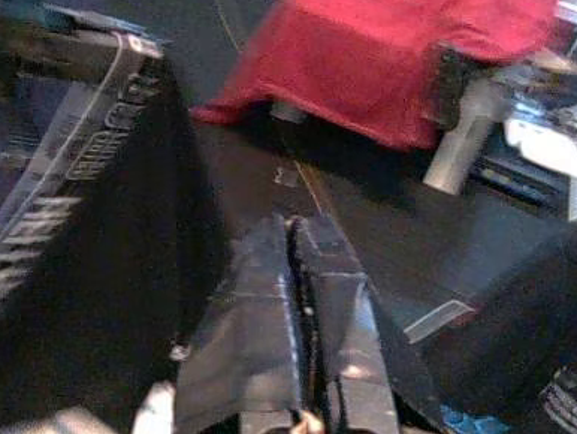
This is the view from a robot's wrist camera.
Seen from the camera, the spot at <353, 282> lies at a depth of 8 cm.
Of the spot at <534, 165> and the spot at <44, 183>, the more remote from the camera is the spot at <534, 165>.
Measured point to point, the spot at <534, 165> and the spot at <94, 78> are 148 cm apart.
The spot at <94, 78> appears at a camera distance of 27 cm.
